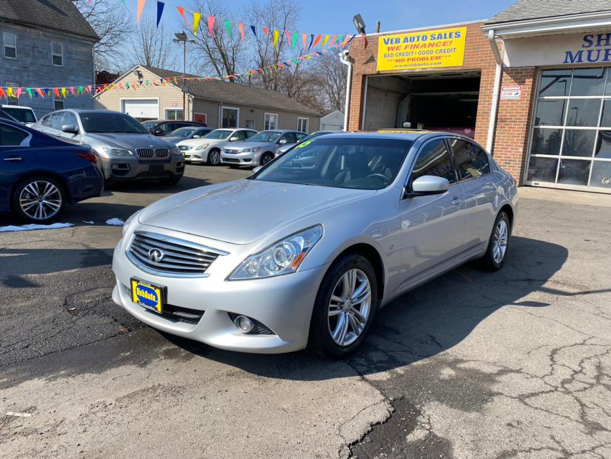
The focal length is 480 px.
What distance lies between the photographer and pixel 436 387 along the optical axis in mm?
3023

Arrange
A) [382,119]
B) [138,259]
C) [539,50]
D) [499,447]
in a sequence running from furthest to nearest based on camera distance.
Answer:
[382,119]
[539,50]
[138,259]
[499,447]

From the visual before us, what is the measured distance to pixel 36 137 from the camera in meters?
6.85

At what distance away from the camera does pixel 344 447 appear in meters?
2.45

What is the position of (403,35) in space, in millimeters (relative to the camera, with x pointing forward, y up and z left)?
(14578, 5824, -2938)

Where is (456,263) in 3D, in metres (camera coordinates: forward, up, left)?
(4.68, -0.33, -1.46)

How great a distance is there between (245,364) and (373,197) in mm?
1521

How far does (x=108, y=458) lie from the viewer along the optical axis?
2299mm

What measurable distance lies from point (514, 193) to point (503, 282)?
1.28 metres

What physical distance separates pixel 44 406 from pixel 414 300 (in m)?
3.12

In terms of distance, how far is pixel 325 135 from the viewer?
5008mm

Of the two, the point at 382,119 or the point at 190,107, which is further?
the point at 190,107

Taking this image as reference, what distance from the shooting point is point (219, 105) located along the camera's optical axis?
33.0 metres

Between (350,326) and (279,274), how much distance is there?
31.1 inches

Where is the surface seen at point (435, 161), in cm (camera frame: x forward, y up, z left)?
(448, 63, -120)

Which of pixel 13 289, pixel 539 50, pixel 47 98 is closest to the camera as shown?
pixel 13 289

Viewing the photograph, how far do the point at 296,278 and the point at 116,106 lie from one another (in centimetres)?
3622

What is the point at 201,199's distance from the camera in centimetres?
379

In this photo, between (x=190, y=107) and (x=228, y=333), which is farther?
(x=190, y=107)

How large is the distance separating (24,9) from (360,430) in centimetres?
3456

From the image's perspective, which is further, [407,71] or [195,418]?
[407,71]

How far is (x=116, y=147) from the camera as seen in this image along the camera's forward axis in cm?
961

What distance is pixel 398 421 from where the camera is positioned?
2670 millimetres
